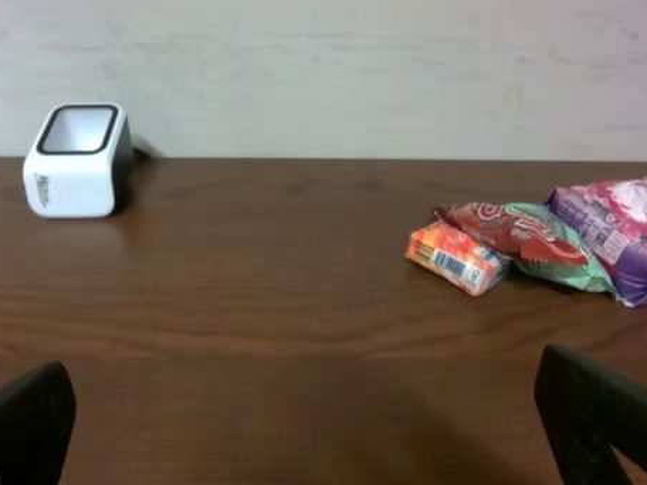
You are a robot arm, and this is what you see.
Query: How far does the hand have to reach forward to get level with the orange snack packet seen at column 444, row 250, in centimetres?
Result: approx. 27.4 centimetres
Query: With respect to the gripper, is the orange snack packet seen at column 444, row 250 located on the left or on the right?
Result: right
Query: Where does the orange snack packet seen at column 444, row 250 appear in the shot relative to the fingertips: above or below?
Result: above
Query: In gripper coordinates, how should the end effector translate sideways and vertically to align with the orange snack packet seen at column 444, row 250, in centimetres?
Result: 12.5 centimetres right; 10.7 centimetres down
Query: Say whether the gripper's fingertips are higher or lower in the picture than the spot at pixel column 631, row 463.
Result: higher
